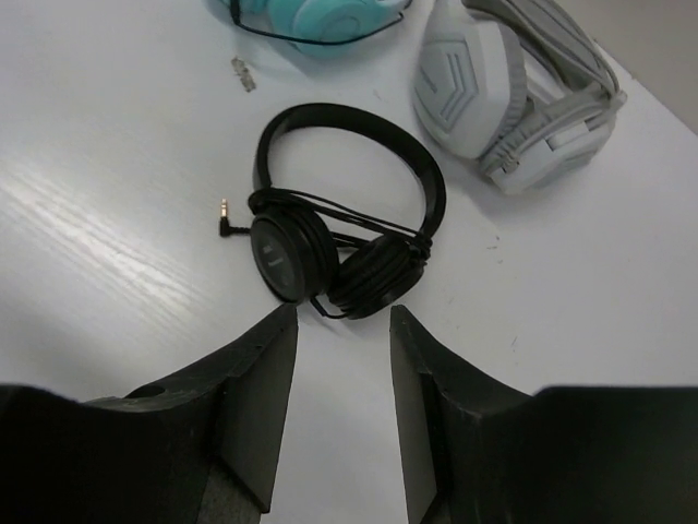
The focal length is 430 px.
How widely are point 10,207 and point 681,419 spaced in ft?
1.158

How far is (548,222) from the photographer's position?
0.411 m

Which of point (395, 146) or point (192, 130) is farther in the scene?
point (395, 146)

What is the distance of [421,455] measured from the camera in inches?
2.99

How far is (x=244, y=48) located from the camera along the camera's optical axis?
348mm

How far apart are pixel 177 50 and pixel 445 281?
28.3 centimetres

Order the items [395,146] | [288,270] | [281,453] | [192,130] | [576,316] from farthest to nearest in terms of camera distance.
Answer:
1. [576,316]
2. [395,146]
3. [192,130]
4. [281,453]
5. [288,270]

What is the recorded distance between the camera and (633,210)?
0.450 meters

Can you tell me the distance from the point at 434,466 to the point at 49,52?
37.6cm

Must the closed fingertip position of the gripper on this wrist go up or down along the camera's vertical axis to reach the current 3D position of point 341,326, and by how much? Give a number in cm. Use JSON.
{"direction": "down", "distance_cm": 3.3}

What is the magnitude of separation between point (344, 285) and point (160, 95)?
0.201 meters

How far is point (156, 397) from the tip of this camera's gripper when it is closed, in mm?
85

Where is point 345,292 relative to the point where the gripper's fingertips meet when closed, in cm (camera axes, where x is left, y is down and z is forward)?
(0.3, 0.3, 13.3)

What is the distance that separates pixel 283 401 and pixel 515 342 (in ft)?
0.983

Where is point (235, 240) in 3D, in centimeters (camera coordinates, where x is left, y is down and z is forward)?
(9.1, -1.3, 31.7)

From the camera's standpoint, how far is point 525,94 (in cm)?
31.3

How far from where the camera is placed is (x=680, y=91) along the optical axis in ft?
1.572

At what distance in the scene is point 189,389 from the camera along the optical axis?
0.075m

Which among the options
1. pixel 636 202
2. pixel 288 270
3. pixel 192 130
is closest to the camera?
pixel 288 270

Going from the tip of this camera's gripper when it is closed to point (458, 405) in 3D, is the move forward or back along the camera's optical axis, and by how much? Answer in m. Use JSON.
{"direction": "back", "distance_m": 0.084}

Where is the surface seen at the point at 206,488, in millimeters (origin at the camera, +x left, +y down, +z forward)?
(23, 35, 65)

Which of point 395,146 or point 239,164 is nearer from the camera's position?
point 239,164

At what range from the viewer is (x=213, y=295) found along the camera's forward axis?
30.5 cm

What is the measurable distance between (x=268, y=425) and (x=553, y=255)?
1.213 ft

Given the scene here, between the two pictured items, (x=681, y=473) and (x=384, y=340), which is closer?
(x=681, y=473)

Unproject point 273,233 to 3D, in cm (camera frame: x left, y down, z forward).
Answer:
(5.5, -1.7, 27.5)

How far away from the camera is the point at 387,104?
1.248 feet
